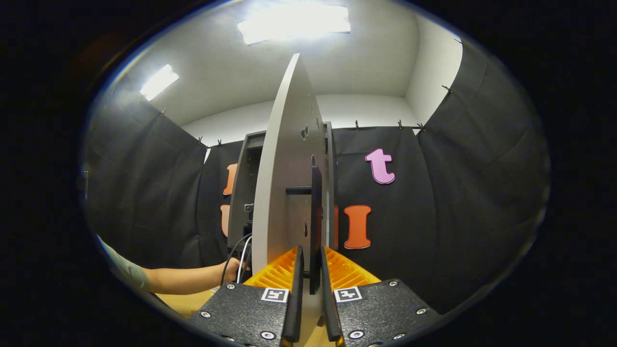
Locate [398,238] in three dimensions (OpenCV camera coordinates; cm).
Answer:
(51.0, 39.9, 72.0)

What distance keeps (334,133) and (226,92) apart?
1977 millimetres

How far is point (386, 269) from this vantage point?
0.662 meters

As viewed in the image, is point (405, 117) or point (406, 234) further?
point (405, 117)

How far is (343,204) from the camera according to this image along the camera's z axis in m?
0.909

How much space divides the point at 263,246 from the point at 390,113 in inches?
87.80

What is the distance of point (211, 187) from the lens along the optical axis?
1.113 metres

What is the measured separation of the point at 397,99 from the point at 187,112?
3612mm

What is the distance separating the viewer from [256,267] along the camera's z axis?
0.325ft

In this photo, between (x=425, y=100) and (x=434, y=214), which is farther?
(x=425, y=100)

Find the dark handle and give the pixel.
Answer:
(315, 221)

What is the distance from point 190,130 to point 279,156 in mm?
3396

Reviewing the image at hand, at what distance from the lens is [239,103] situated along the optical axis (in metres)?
2.152

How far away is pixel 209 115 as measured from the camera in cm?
226.2

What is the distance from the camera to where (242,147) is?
643 millimetres

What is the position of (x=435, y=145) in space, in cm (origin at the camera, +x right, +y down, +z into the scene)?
(84.0, -24.3, 75.8)

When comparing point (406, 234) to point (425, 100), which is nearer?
point (406, 234)

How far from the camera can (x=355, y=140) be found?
3.518 feet
